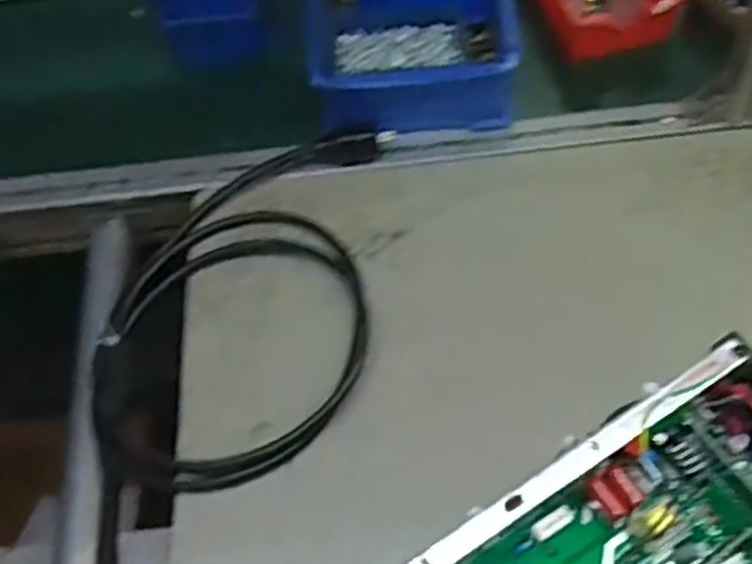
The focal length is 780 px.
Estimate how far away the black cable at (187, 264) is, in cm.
75.3
